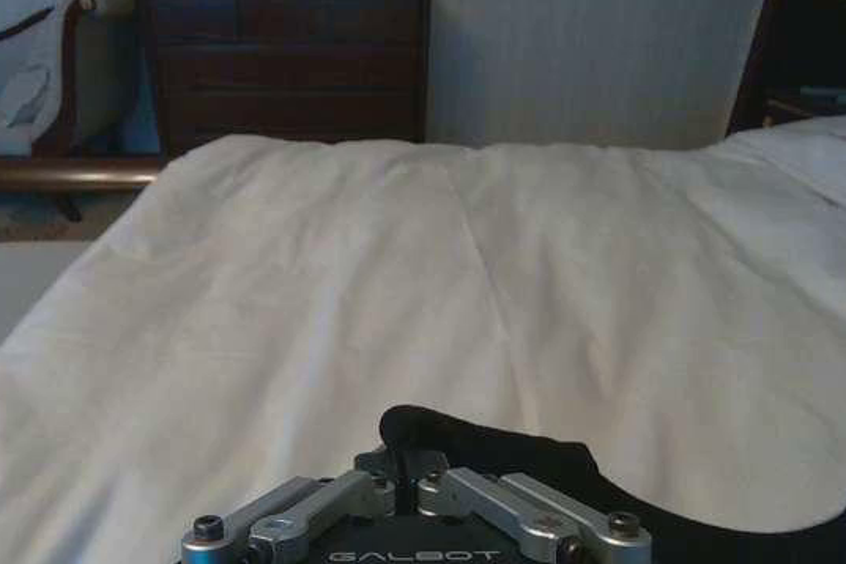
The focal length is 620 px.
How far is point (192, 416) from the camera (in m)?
0.47
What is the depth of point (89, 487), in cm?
40.2
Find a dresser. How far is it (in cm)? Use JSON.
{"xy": [284, 59], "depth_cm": 247.6}
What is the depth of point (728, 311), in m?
0.62
